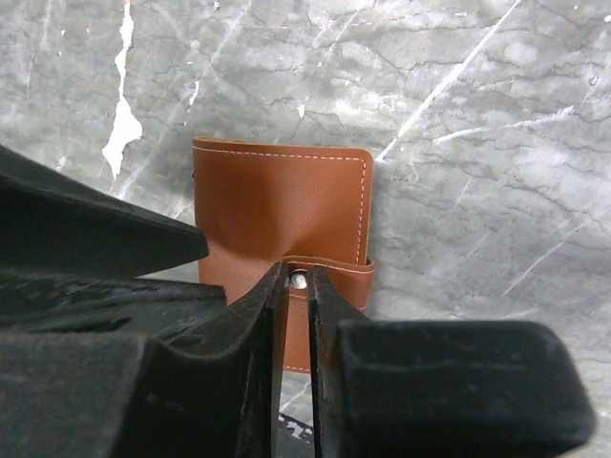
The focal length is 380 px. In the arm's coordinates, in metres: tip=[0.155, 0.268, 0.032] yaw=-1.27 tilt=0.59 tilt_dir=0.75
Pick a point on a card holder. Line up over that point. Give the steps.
Card holder: pixel (274, 202)
Spot straight below the gripper: (307, 264)
Offset right in the picture: about -0.015 m
Offset up in the picture: about 0.023 m
Picture right, in the arm's axes = (cos(yaw), sin(yaw)) = (cos(-1.27), sin(-1.27)) = (0.296, -0.955)
Picture up, in the arm's axes = (-sin(yaw), cos(yaw)) = (0.955, 0.296)
Move = offset right * picture right + offset up * picture up = -0.015 * (0.296, -0.955) + 0.023 * (0.955, 0.296) = (0.018, 0.021) m
Goal = tip + move = (0.155, 0.268) + (0.018, 0.021) = (0.173, 0.289) m
Length of the move = sqrt(0.018^2 + 0.021^2) = 0.028 m
Lined up already (within 0.02 m)? 0.028 >= 0.02, so no
